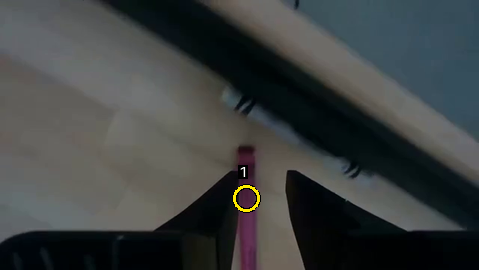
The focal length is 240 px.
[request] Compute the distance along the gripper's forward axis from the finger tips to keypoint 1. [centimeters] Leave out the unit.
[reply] 1.1
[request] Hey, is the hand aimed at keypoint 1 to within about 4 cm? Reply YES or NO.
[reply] YES
